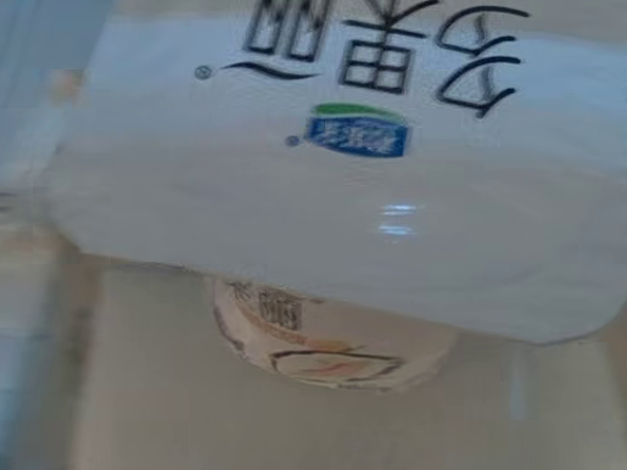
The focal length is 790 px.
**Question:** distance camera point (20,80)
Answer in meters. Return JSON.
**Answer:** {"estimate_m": 0.171}

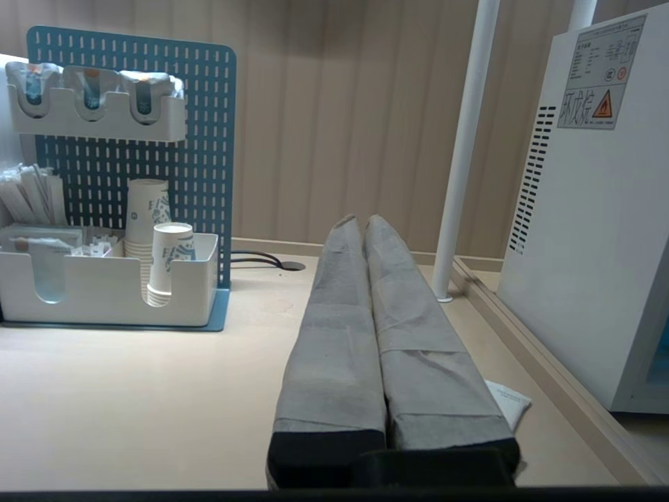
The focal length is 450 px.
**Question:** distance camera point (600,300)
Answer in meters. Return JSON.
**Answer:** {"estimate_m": 0.561}

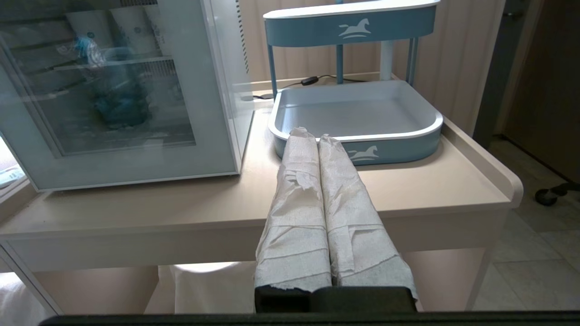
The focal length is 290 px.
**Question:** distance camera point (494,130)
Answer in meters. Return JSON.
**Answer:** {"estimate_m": 2.172}

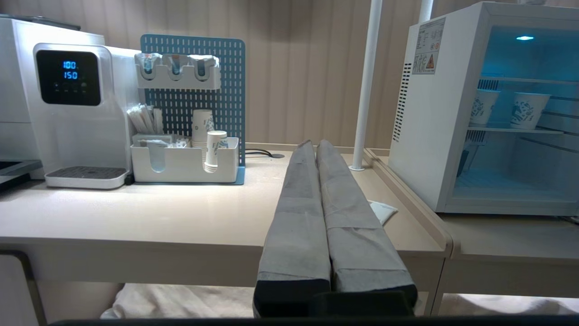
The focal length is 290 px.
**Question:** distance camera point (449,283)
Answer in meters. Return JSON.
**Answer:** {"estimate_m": 0.608}

